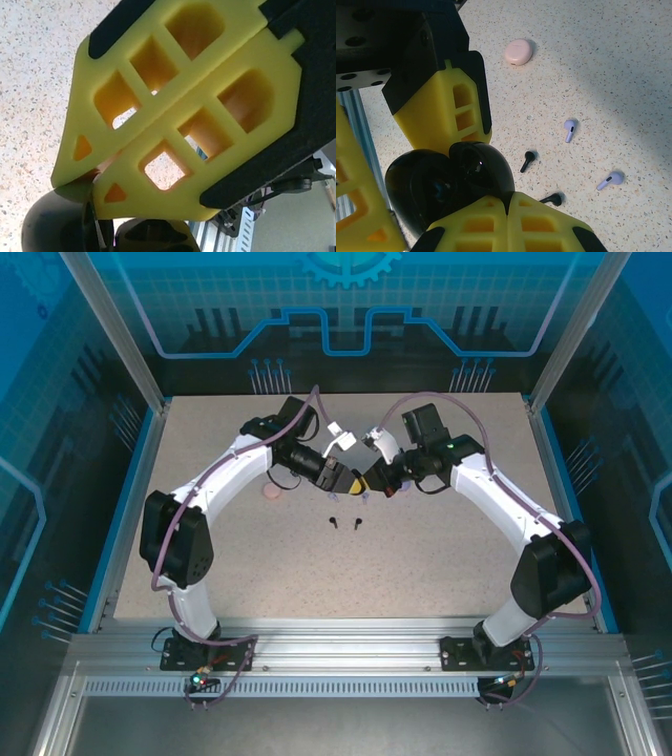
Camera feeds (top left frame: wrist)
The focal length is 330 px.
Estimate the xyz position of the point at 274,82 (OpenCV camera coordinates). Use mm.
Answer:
(21, -9, 67)

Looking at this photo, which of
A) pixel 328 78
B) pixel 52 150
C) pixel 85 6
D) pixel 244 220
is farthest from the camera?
pixel 244 220

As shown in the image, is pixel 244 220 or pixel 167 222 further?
pixel 244 220

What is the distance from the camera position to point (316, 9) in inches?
2.52

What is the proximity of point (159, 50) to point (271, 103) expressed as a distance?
1.05 inches

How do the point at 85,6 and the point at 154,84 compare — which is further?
the point at 85,6

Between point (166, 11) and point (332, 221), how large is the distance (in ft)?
3.02

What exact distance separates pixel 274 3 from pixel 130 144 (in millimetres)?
42

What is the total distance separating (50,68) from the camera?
33.5cm

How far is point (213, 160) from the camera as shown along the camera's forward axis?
70 mm

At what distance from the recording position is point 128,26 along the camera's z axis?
7.4 centimetres

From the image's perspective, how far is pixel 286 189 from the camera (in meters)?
0.44

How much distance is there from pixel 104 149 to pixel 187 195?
0.072 feet

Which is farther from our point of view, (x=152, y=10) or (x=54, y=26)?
(x=54, y=26)

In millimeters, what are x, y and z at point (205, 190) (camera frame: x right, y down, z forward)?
(8, 14, 71)

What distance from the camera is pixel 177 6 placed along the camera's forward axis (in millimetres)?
72

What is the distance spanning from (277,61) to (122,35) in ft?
0.11

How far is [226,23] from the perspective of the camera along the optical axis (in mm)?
68

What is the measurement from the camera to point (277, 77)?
0.07m

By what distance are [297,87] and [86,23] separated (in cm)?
36.2

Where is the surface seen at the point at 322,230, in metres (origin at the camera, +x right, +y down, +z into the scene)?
(0.374, 0.252, 0.779)

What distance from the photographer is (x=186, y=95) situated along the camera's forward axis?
0.07 m

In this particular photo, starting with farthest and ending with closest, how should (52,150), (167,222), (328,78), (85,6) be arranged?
(85,6), (52,150), (167,222), (328,78)
